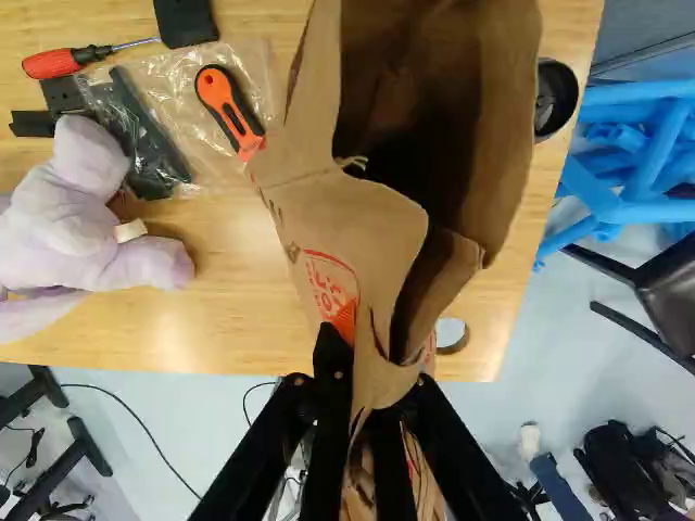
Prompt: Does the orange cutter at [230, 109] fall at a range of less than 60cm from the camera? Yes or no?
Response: Yes

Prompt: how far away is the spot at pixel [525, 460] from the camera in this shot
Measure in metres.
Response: I'd estimate 1.704m.

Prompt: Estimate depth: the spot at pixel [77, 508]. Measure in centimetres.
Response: 191.6cm, roughly.

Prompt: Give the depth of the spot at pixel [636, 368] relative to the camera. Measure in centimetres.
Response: Roughly 139.7cm.

